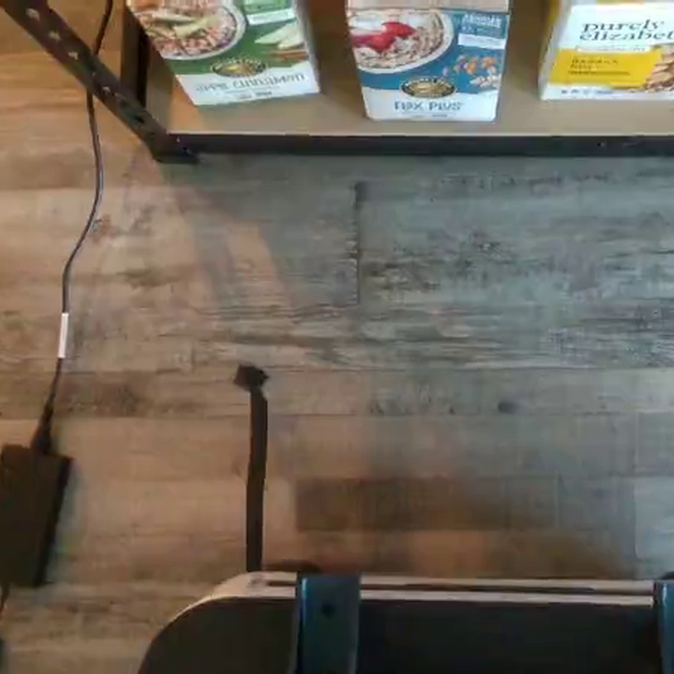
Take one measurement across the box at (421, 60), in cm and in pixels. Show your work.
Actual span: about 12.3 cm
Opposite edges: (356, 60), (504, 60)
Apparent span = 504 - 356 = 148 px
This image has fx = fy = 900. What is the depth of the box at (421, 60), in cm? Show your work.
Depth = focal length * actual span / apparent span = 900 * 12.3 / 148 = 74.8 cm
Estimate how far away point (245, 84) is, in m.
0.84
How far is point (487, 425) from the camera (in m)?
0.94
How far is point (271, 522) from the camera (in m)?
0.95
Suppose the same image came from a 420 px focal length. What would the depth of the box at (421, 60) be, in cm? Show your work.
Depth = focal length * actual span / apparent span = 420 * 12.3 / 148 = 34.9 cm
